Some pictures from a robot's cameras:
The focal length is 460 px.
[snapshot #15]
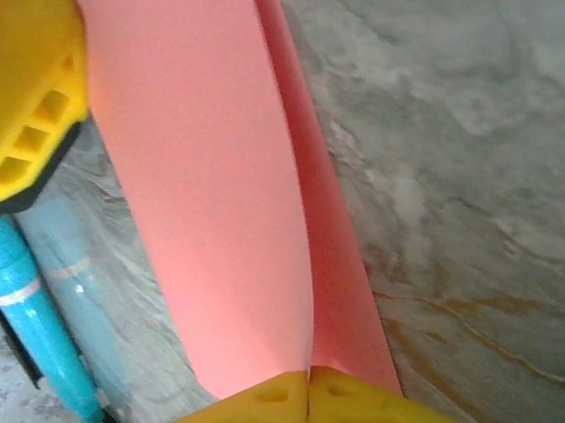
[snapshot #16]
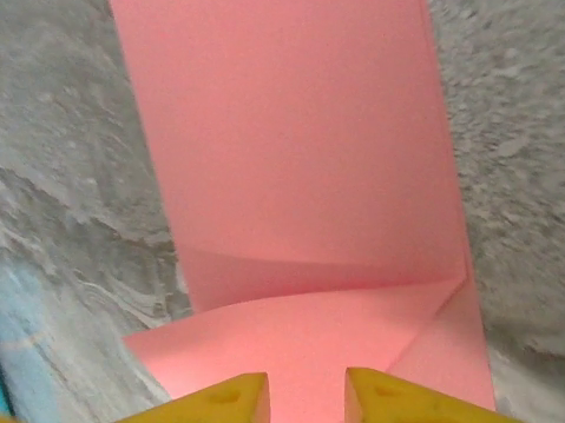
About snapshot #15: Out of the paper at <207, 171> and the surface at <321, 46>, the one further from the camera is the paper at <207, 171>.
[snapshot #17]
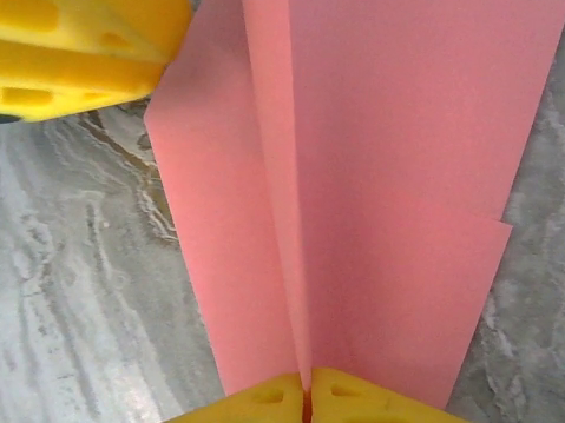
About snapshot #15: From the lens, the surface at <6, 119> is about 5.0 in away.
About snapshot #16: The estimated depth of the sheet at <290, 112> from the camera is 4.5 in.
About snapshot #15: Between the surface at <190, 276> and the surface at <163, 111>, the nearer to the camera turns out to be the surface at <163, 111>.
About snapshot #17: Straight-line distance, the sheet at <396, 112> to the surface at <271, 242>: 1.7 in.
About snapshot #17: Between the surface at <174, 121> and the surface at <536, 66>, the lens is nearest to the surface at <536, 66>.
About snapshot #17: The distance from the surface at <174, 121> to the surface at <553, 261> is 3.9 in.
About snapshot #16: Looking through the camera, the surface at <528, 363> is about 3.5 in away.
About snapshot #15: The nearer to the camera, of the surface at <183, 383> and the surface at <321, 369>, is the surface at <321, 369>.
